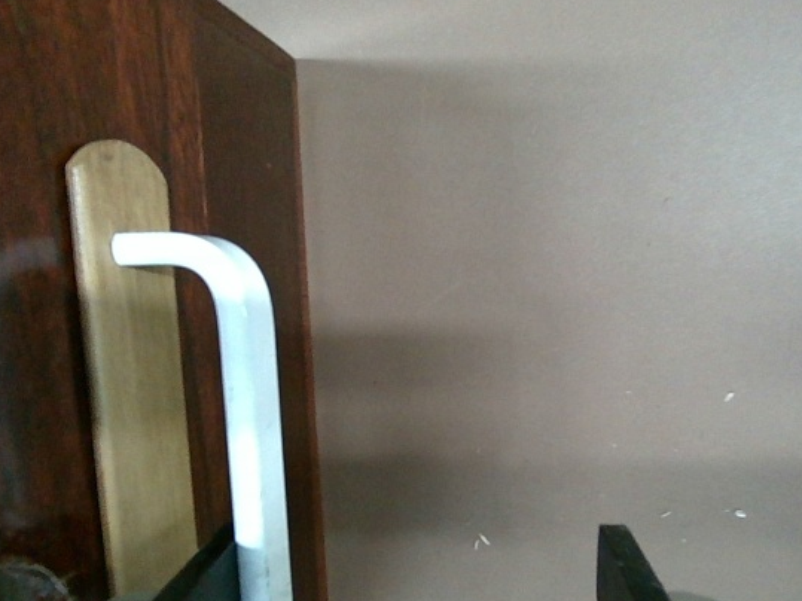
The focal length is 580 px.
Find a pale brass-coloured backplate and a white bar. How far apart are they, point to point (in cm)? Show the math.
Pale brass-coloured backplate: at (133, 423), depth ≈ 14.3 cm
White bar: at (259, 467), depth ≈ 13.3 cm
Offset across the image ≈ 3.6 cm
Depth offset = 14.3 − 13.3 = 1.0 cm
Distance = √(offset across the image² + depth offset²) = √(3.6² + 1.0²) = 3.7 cm
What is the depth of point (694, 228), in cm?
24.9
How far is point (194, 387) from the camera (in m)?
0.16
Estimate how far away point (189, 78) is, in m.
0.16
